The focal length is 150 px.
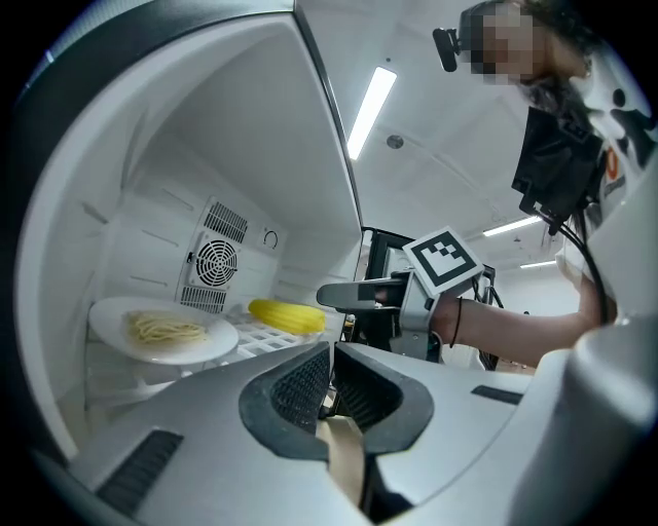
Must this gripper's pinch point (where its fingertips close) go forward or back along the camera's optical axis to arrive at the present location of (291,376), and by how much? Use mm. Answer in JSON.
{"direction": "back", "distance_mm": 44}

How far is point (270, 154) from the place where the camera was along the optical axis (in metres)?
0.159

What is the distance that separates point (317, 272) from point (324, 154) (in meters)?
0.262

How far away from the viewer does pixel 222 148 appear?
0.144 m

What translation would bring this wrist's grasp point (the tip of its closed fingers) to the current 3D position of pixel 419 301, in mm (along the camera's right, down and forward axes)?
(78, -17, 26)

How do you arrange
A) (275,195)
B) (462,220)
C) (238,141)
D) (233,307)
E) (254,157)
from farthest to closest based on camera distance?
1. (462,220)
2. (233,307)
3. (275,195)
4. (254,157)
5. (238,141)

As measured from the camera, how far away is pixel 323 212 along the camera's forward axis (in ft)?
0.939

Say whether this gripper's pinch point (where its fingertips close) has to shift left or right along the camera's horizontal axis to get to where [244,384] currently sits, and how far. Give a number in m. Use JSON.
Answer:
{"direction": "left", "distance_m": 0.045}

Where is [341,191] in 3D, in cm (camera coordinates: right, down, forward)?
(1.6, -10.6, 21.5)

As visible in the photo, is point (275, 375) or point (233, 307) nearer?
point (275, 375)

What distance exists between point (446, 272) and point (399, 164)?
2.899 m

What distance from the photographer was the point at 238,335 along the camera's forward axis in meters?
0.150

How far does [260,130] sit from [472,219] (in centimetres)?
427.6

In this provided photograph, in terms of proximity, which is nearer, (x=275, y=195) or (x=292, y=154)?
(x=292, y=154)

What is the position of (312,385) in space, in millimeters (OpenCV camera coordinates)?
(-12, 75, 80)

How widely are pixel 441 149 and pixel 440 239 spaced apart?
8.942 ft

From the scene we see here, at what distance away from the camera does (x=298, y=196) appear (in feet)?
0.808

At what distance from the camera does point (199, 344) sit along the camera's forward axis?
10.2 centimetres

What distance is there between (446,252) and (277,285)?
0.370 meters

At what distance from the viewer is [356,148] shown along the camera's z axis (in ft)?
5.749

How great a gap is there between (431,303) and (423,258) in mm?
48

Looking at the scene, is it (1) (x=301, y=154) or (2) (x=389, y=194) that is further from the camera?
(2) (x=389, y=194)

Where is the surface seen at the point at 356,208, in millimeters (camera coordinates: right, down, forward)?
(43, -96, 255)

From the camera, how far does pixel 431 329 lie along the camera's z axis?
0.447ft

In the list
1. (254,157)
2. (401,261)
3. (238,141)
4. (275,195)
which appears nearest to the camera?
(238,141)

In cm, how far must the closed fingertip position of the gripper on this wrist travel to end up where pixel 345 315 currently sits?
23.4

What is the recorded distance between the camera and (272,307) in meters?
0.265
